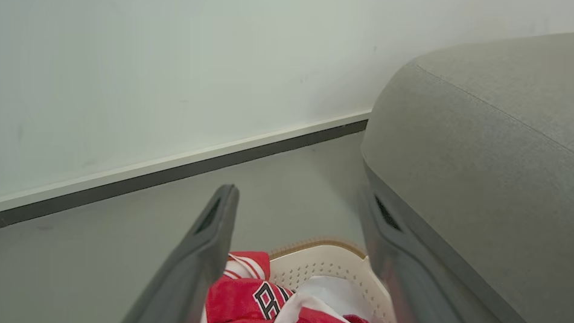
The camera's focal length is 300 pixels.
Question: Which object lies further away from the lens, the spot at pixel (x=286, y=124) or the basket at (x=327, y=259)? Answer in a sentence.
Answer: Comparing how far the spot at pixel (x=286, y=124) and the basket at (x=327, y=259) are from the camera, the farther is the spot at pixel (x=286, y=124).

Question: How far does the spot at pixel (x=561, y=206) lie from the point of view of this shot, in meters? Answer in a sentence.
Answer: Seen from the camera, the spot at pixel (x=561, y=206) lies at a depth of 0.332 meters.

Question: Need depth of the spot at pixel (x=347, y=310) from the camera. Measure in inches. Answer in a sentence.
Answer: The depth of the spot at pixel (x=347, y=310) is 16.8 inches.

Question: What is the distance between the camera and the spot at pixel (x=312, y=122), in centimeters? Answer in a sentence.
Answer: The estimated depth of the spot at pixel (x=312, y=122) from the camera is 80.5 centimeters.

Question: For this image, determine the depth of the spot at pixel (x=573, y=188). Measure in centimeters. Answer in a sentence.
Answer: The depth of the spot at pixel (x=573, y=188) is 32.4 centimeters.

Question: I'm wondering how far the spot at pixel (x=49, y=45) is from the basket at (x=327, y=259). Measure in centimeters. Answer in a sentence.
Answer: The actual distance between the basket at (x=327, y=259) and the spot at pixel (x=49, y=45) is close to 53.7 centimeters.

